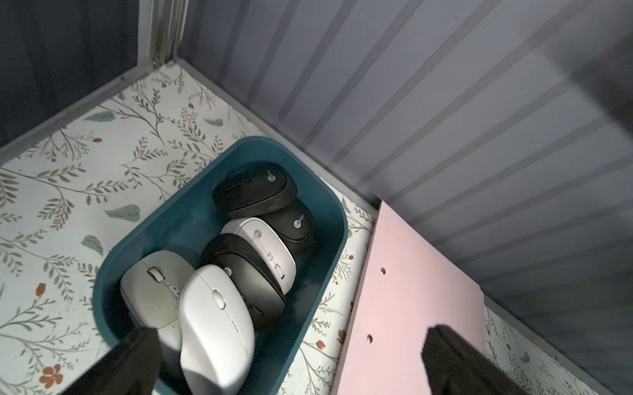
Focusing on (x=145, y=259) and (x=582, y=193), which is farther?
(x=582, y=193)

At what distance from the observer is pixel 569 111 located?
32.4 cm

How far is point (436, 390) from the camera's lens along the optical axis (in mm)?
96

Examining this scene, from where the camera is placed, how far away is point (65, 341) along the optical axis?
0.704 ft

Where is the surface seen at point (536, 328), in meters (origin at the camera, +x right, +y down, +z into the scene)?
(0.406, 0.227, 0.588)

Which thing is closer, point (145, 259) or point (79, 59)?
point (145, 259)

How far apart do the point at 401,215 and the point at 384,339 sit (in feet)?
0.68

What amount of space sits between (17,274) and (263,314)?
213mm

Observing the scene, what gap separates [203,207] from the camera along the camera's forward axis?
320 mm

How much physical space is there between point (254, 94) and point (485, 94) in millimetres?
309

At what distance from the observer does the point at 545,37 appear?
286 millimetres

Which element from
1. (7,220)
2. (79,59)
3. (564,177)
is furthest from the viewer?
(564,177)

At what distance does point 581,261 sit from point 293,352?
45.0 centimetres

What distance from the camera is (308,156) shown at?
0.48m

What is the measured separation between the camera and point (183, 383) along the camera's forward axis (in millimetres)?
229

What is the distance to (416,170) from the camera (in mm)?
436

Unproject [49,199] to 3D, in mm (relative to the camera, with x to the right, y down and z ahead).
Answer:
(-256, 2, 244)

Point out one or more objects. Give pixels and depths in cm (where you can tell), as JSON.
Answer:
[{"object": "large white mouse", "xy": [214, 322], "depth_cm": 22.2}, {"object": "storage box", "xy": [165, 230]}]
